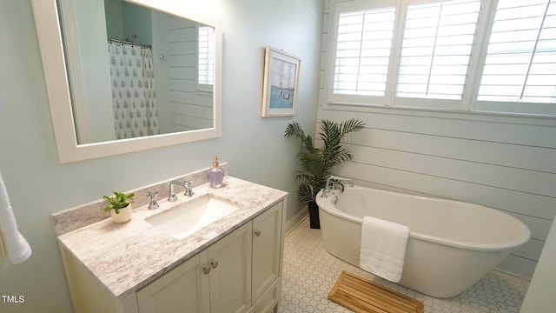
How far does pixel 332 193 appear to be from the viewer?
7.98 ft

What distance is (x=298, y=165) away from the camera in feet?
9.07

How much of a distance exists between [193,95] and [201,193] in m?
0.61

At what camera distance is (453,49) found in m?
2.15

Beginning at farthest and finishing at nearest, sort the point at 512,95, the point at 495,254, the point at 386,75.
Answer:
the point at 386,75
the point at 512,95
the point at 495,254

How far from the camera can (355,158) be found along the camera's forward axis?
9.18 ft

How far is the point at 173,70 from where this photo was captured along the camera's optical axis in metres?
1.39

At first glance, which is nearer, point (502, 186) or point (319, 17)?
point (502, 186)

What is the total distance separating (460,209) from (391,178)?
0.66 m

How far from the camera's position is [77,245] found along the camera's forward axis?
938 mm

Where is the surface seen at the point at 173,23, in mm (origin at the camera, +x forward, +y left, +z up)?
(1302, 567, 718)

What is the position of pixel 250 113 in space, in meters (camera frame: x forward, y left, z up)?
(1.91, 0.22, 0.34)

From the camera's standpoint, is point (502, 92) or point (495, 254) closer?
point (495, 254)

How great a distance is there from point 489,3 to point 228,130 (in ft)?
7.72

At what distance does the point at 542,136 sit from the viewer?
195 centimetres

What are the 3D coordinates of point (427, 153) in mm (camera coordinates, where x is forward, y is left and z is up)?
(2414, -1506, 31)

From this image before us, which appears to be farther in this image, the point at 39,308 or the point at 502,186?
the point at 502,186

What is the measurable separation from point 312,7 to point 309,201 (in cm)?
207

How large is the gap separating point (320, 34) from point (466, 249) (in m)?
2.41

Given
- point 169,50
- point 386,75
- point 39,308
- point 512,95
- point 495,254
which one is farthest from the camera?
point 386,75

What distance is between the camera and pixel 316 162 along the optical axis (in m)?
2.56

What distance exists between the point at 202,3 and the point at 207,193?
1.11 m

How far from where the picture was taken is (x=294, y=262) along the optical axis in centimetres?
222
